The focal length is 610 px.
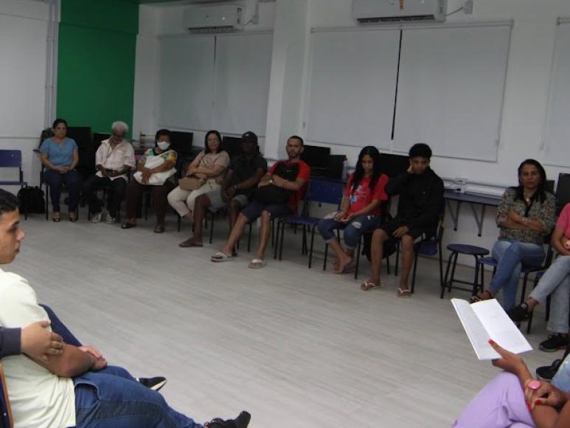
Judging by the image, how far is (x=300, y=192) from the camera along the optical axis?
6.29 metres

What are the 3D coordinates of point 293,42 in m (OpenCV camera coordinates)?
(0.09, -2.08, 7.38)

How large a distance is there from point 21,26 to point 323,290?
5554mm

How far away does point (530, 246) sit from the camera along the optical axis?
184 inches

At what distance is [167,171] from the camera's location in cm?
708

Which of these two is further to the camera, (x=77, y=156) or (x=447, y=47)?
(x=77, y=156)

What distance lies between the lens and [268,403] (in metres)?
3.05

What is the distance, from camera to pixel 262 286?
512 centimetres

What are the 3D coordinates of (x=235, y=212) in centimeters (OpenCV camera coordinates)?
(-52, -1, 638)

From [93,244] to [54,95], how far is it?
313 centimetres

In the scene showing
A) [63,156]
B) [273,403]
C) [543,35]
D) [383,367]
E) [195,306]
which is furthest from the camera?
[63,156]

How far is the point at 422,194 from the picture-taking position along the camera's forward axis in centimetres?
538

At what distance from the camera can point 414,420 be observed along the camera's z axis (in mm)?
3015

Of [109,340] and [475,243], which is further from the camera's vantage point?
[475,243]

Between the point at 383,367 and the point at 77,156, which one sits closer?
the point at 383,367

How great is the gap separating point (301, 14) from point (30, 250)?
166 inches

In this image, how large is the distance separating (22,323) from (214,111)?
7.15 meters

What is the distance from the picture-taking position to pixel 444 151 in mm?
6525

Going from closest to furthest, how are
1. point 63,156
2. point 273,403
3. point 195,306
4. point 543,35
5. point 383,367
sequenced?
point 273,403 < point 383,367 < point 195,306 < point 543,35 < point 63,156

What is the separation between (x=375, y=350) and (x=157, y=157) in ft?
13.5

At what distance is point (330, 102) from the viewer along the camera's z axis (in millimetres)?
7350

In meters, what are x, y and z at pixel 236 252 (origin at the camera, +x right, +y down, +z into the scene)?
(-0.50, 0.39, 6.21)

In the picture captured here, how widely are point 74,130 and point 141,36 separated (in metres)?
2.00
